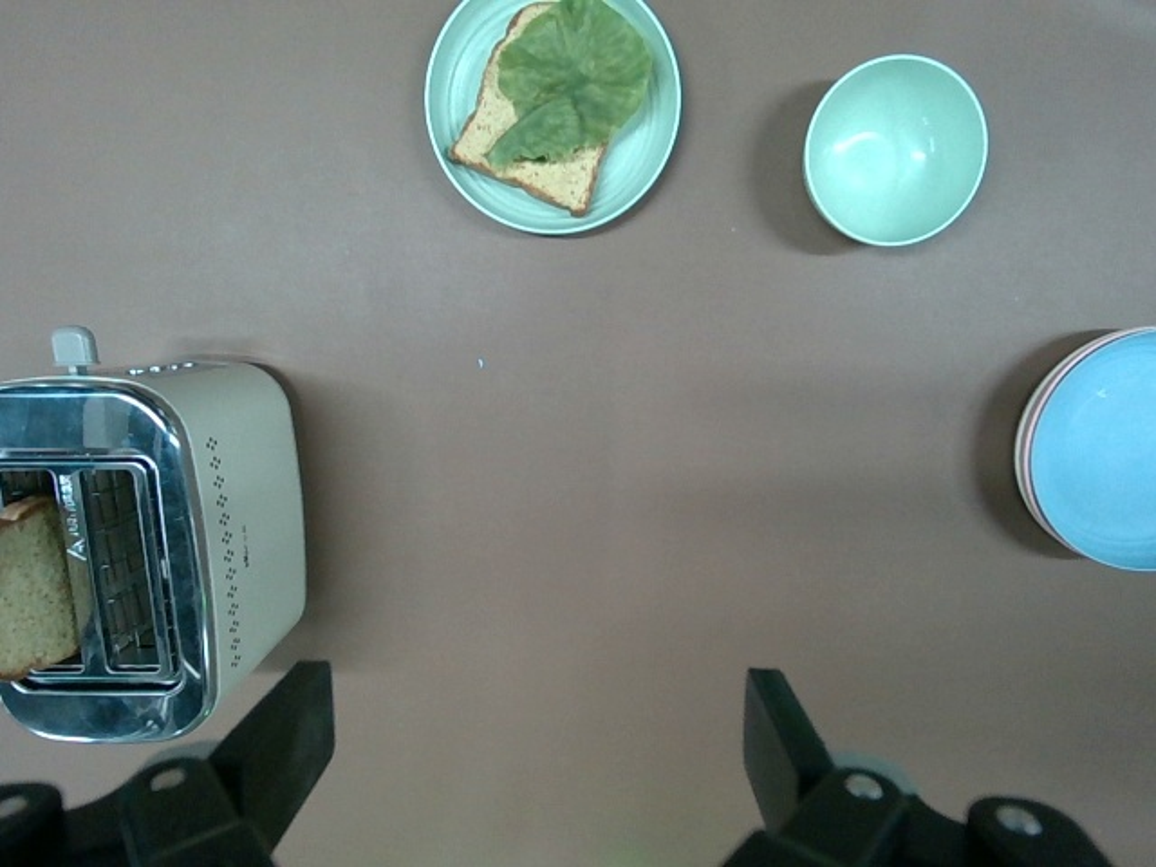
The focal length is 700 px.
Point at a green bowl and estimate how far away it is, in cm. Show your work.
Pixel: (896, 136)
Opposite edges: (895, 55), (895, 244)
Size in the image = 244 - 55 = 189 px
Real size ~ 13.5 cm
Depth = focal length * real size / size in the image = 700 * 13.5 / 189 = 50.0 cm
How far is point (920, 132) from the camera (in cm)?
54.1
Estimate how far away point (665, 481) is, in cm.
61.1
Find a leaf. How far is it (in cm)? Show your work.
Pixel: (575, 71)
Opposite edges: (499, 78), (644, 94)
Size in the image = sqrt((644 - 499)**2 + (94 - 78)**2) = 146 px
Real size ~ 11.2 cm
Depth = focal length * real size / size in the image = 700 * 11.2 / 146 = 53.7 cm
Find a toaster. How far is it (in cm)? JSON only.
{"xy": [167, 461], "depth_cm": 43.7}
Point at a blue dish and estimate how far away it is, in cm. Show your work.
Pixel: (1090, 428)
Opposite edges: (1088, 351), (1088, 557)
Size in the image = 557 - 351 = 206 px
Real size ~ 17.0 cm
Depth = focal length * real size / size in the image = 700 * 17.0 / 206 = 57.8 cm
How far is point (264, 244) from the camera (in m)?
0.581
